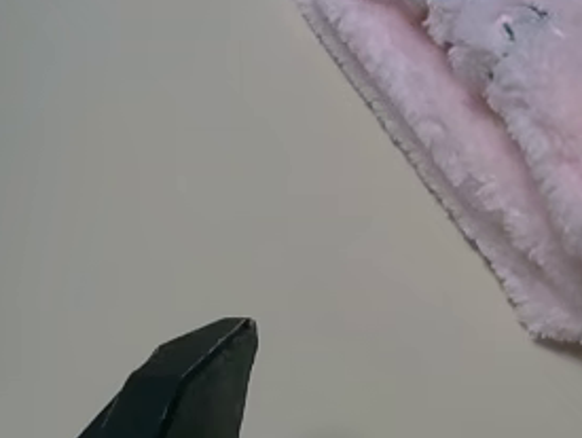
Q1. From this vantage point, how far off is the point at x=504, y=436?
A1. Maybe 15.1 cm.

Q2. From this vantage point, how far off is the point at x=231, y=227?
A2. Maybe 19.1 cm.

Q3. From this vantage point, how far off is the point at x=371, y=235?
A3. Maybe 18.6 cm.

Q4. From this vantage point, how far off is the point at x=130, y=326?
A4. Maybe 17.5 cm.

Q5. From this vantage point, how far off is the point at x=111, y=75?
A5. Maybe 22.9 cm.

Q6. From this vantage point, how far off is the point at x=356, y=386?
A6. Maybe 16.1 cm.

